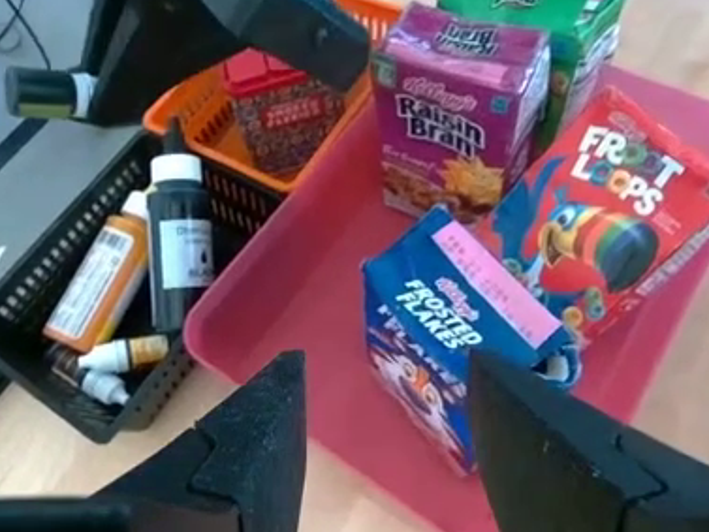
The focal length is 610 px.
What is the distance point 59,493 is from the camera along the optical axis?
31.4cm

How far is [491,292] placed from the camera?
0.22 metres

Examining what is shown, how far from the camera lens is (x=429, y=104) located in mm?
284

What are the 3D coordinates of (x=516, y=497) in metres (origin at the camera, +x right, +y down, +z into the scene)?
(0.022, 0.032, 0.085)

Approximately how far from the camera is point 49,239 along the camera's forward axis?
1.085 feet

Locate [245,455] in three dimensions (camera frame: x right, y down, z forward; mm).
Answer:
(-12, 21, 66)

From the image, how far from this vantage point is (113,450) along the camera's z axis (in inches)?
12.74

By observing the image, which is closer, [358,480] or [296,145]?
[358,480]

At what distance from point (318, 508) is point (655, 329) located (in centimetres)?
18.1

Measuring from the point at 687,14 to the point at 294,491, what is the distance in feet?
1.56

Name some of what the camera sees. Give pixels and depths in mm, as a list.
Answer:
- red carton [614, 211]: 273 mm
- blue carton [444, 356]: 208 mm
- purple carton [459, 87]: 267 mm

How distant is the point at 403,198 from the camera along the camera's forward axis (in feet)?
1.17

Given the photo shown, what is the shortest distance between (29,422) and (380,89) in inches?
10.46

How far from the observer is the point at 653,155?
10.45 inches

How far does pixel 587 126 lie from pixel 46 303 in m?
0.30

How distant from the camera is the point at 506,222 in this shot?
296 millimetres

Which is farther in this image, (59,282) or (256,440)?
(59,282)
